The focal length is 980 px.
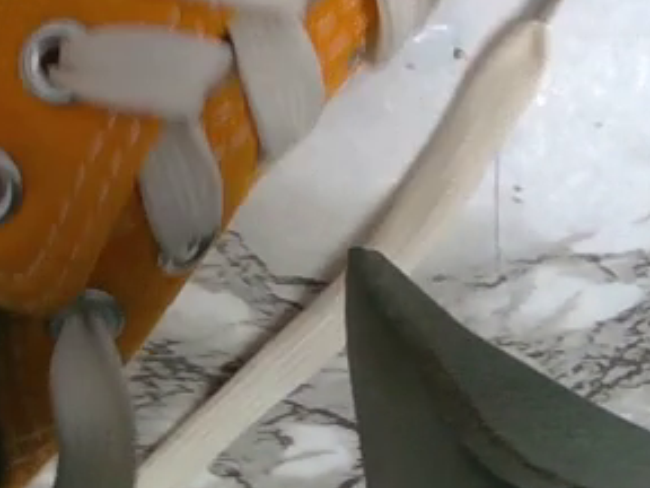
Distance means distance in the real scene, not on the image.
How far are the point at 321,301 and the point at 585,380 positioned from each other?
0.067 metres

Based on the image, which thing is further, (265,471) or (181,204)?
(265,471)

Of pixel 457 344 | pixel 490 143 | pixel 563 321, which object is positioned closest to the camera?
pixel 457 344

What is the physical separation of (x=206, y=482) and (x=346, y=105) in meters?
0.090

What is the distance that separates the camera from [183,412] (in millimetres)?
207

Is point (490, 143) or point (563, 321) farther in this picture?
point (563, 321)

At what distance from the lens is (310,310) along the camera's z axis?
0.202m

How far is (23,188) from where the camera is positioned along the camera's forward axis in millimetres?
115

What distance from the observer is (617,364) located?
22.8cm

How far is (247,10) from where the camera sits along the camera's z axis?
0.377 feet

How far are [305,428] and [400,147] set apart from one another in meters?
0.067

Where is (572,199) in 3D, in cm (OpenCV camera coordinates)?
(5.0, -0.9, 20.4)

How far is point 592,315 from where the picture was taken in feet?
0.720

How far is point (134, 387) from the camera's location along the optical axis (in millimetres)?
201

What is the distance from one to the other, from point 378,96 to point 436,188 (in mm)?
24

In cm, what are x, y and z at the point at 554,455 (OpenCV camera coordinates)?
(1.7, 1.5, 7.6)

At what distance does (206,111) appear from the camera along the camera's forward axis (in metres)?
0.119

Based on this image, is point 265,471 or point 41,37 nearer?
point 41,37

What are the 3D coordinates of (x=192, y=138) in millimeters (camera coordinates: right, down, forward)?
(-16, -13, 118)

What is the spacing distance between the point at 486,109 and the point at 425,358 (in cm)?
9.8

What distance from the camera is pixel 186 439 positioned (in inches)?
8.29

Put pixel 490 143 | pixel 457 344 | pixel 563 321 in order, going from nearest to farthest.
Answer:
1. pixel 457 344
2. pixel 490 143
3. pixel 563 321
